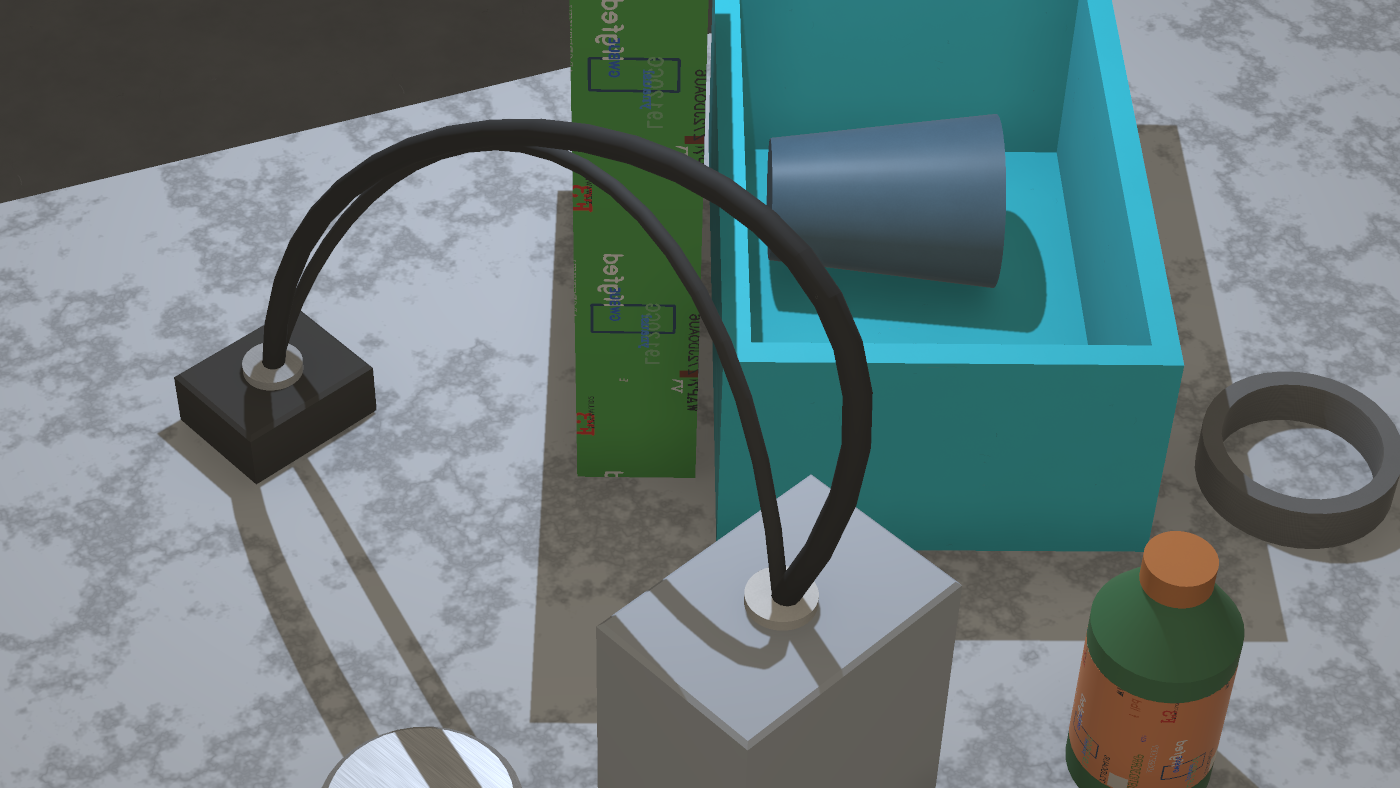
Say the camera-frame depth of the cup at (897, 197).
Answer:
~1.33 meters
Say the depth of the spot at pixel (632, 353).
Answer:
~1.23 meters
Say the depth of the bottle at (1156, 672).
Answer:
~1.09 meters
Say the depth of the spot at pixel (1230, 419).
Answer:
~1.30 meters
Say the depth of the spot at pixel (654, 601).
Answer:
~1.04 meters
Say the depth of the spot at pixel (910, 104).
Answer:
~1.44 meters
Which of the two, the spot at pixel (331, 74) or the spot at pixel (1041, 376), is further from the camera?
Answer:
the spot at pixel (331, 74)
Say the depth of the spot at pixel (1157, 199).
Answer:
~1.44 meters
